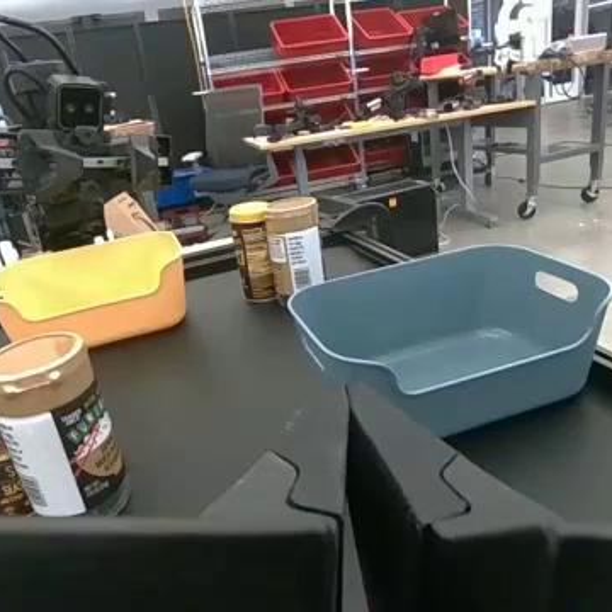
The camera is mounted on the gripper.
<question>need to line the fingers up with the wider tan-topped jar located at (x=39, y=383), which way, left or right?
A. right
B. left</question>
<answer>B.</answer>
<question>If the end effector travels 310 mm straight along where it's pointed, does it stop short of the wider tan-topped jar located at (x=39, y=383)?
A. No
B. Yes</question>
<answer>A.</answer>
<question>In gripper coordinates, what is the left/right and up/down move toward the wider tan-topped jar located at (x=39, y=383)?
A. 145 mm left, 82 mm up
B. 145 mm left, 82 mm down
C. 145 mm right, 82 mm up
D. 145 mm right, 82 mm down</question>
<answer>B.</answer>
